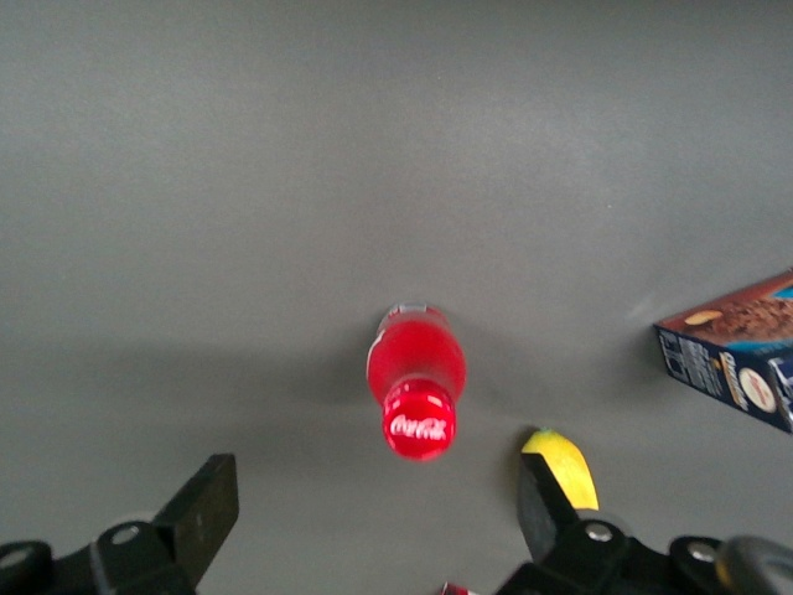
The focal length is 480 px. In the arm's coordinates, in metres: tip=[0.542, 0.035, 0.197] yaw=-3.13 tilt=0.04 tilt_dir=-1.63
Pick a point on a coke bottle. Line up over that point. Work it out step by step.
Coke bottle: at (416, 374)
Going straight down, the gripper lands at: (376, 436)
Error right in the image: about 0.016 m
Error up in the image: about 0.018 m
Image right, in the arm's axes = (cos(yaw), sin(yaw)) = (cos(-3.13), sin(-3.13)) = (-1.000, -0.012)
Image up, in the arm's axes = (-sin(yaw), cos(yaw)) = (0.012, -1.000)
Move = error right * image right + error up * image up = 0.016 * (-1.000, -0.012) + 0.018 * (0.012, -1.000) = (-0.016, -0.018) m
Goal = tip + move = (0.542, 0.035) + (-0.016, -0.018) = (0.526, 0.017) m
Length of the move = sqrt((-0.016)^2 + (-0.018)^2) = 0.024 m
Lined up to begin with (within 0.02 m)? 0.024 >= 0.02, so no
